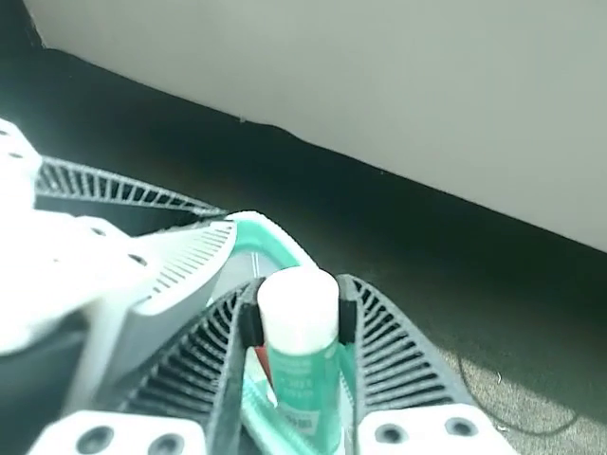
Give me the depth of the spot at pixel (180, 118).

435 millimeters

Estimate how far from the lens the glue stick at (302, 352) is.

113 millimeters

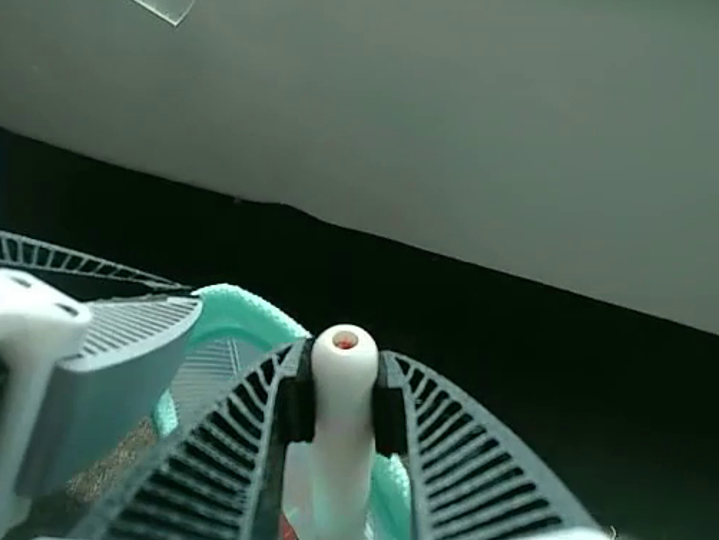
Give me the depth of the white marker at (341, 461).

132 millimeters

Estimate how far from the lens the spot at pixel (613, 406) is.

400 millimeters

